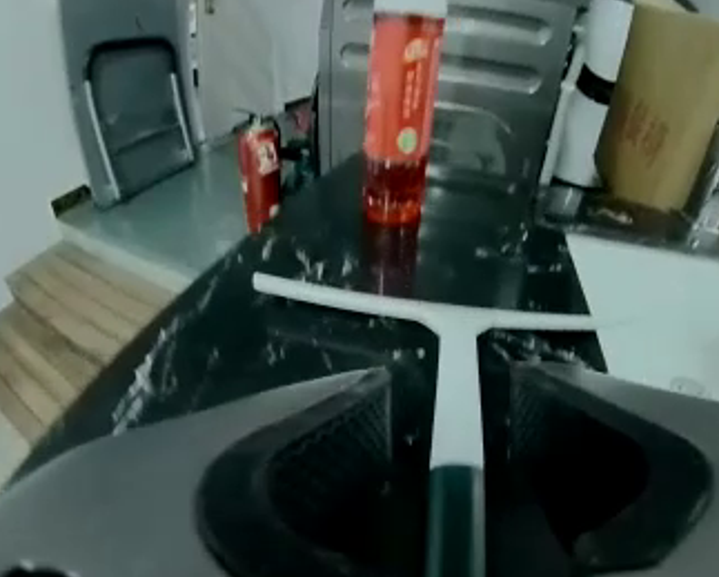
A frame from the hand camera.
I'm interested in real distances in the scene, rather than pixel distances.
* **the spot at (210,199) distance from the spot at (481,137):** 129 centimetres
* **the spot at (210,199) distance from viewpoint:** 149 centimetres
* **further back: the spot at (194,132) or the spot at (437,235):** The spot at (194,132)
